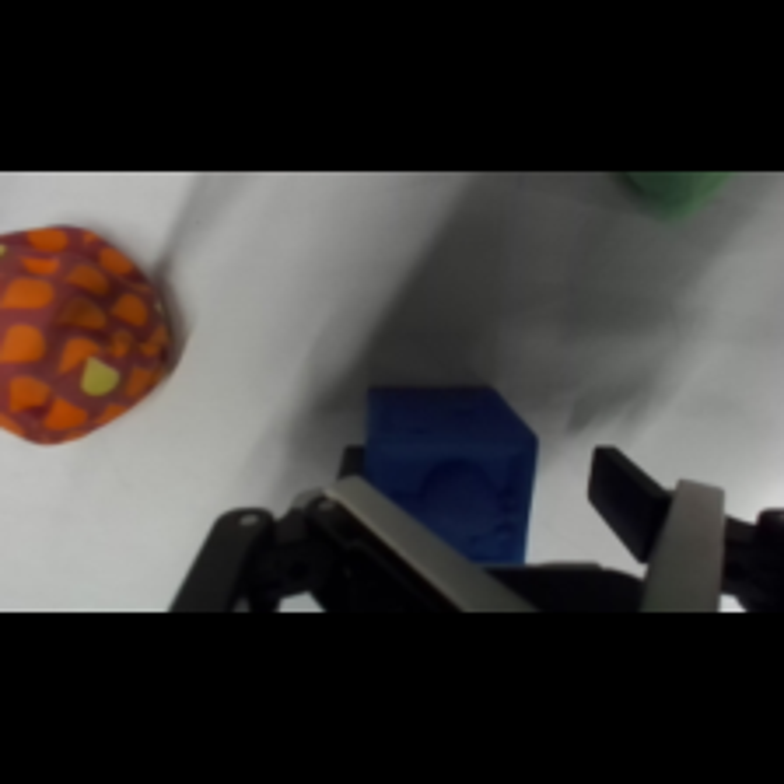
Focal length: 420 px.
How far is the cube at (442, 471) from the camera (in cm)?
13.8
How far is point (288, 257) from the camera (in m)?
0.164
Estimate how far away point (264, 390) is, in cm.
17.9
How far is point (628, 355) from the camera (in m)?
0.183
